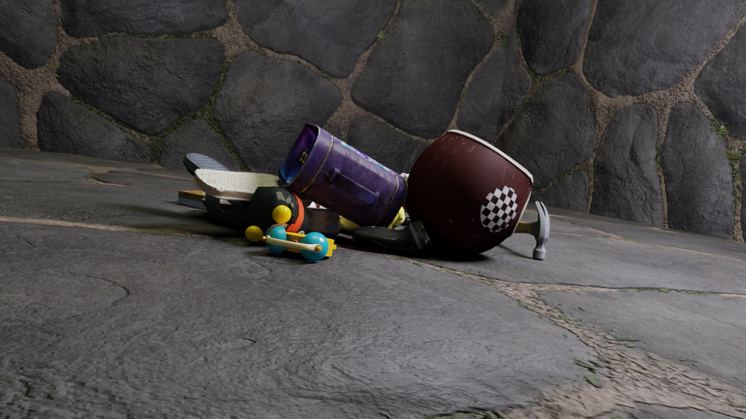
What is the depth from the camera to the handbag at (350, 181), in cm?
99.3
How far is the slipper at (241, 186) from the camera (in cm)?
98.7
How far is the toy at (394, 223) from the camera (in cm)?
119.8
